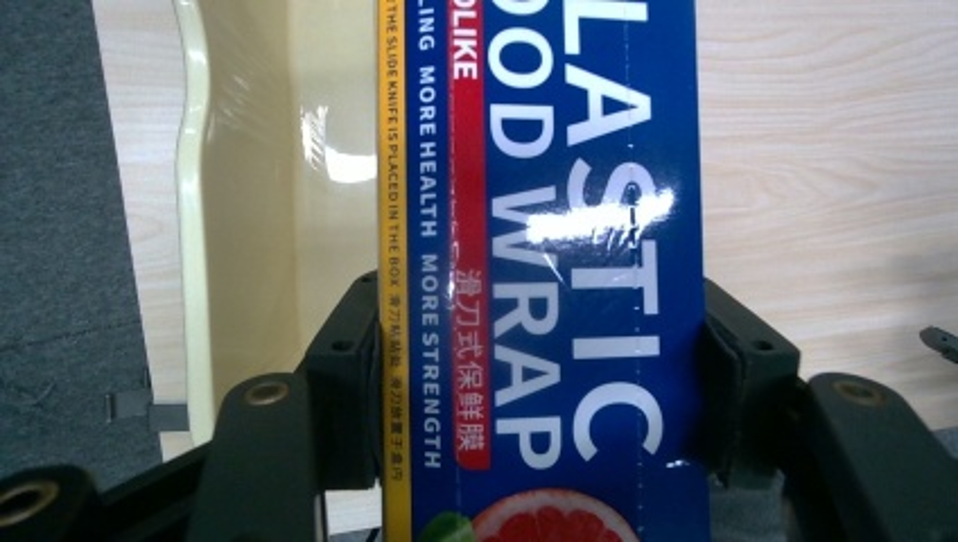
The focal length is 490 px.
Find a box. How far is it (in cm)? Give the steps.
Position in the image: (541, 206)
Edge pixels: (380, 272), (700, 267)
Span in pixels = sqrt((700 - 380)^2 + (272 - 267)^2) = 320 px
Physical span: about 5.4 cm
Depth = focal length * physical span / span in pixels = 490 * 5.4 / 320 = 8.3 cm
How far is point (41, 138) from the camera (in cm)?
98.4
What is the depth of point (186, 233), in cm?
19.8
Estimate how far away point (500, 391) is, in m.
0.078
